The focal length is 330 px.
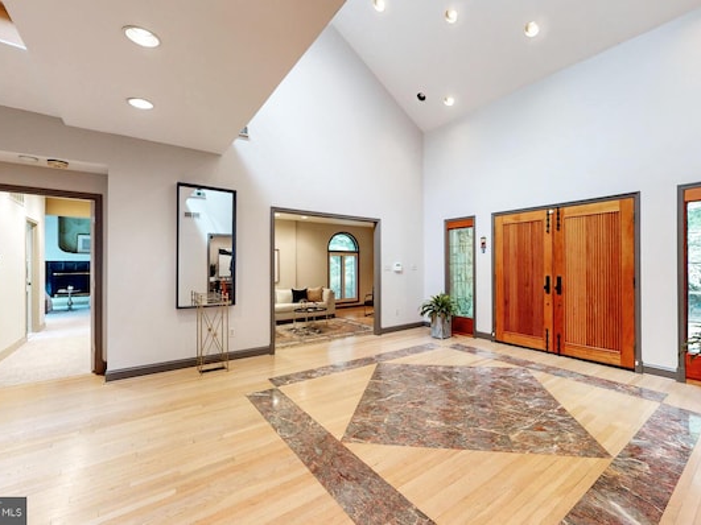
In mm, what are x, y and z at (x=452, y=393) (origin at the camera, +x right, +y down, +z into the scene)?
(1069, 1373, 3443)

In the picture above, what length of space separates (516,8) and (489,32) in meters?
0.45

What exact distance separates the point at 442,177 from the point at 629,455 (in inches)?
209

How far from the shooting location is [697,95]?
357cm

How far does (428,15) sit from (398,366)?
5.10 meters

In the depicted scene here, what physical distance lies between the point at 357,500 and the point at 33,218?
7.50 metres

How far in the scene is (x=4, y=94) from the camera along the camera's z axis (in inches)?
124

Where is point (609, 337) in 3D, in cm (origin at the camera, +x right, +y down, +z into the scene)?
(341, 98, 425)

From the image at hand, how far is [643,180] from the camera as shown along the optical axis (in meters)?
3.97

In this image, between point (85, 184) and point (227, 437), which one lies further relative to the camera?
point (85, 184)

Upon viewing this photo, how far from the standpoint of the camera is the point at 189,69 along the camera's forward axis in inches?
96.7

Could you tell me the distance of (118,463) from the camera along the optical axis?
91.6 inches

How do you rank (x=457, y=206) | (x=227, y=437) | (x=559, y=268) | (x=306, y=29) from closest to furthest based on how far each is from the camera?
(x=306, y=29) < (x=227, y=437) < (x=559, y=268) < (x=457, y=206)

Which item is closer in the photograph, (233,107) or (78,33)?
(78,33)

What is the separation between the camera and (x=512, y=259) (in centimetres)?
537

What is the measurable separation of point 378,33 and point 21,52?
15.8ft

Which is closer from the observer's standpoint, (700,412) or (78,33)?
(78,33)

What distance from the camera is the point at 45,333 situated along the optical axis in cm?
662

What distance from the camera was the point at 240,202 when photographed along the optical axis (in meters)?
4.77

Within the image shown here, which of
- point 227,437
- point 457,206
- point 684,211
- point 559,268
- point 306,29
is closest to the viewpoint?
point 306,29

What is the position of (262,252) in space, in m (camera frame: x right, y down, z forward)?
(-1.29, -0.15, 4.97)

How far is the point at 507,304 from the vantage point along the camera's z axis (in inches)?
215

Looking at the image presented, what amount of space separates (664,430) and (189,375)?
4.71m
